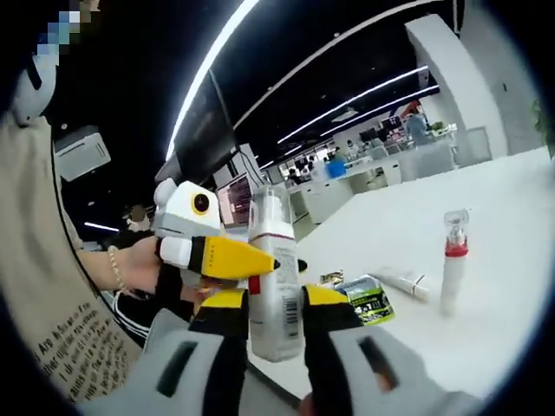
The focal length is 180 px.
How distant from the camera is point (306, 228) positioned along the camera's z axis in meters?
3.419

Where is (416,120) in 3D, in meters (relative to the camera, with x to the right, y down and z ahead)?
(2.960, -1.848, 2.649)

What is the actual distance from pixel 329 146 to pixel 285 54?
396.6cm

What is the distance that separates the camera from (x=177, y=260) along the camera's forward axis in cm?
11.9

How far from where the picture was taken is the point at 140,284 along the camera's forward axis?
16.6 cm

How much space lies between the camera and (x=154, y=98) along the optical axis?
5.960ft

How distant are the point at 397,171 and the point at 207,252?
2413mm

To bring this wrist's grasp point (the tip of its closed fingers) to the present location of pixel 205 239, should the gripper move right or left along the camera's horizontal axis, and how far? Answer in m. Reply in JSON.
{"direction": "left", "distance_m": 0.057}

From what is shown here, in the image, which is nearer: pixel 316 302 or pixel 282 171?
pixel 316 302

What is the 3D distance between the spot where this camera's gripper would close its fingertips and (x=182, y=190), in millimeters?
154

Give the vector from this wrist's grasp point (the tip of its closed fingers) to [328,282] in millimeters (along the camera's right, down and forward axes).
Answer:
(123, 139, 301)

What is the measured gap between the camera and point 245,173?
0.714 meters

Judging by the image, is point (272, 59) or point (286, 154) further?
point (286, 154)

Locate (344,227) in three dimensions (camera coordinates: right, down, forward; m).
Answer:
(0.297, 0.086, 0.747)

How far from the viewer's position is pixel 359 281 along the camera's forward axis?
374 millimetres

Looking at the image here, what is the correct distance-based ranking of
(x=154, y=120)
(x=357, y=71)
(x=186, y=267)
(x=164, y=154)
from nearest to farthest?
(x=186, y=267) < (x=154, y=120) < (x=357, y=71) < (x=164, y=154)

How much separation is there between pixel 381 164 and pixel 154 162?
4.502 m

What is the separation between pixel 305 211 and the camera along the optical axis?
4239 mm

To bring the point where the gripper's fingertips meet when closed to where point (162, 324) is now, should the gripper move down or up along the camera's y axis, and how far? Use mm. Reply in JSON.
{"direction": "down", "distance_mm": 159}

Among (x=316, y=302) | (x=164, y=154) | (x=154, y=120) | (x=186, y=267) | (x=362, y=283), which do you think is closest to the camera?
(x=316, y=302)

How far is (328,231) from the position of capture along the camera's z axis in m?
0.781

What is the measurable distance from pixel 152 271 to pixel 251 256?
0.156 metres

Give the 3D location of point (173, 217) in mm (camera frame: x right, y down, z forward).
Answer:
(-109, 11, 171)

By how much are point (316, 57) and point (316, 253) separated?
304.7cm

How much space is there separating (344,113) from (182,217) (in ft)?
19.923

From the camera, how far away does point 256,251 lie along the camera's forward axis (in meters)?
0.098

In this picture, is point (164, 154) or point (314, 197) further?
point (164, 154)
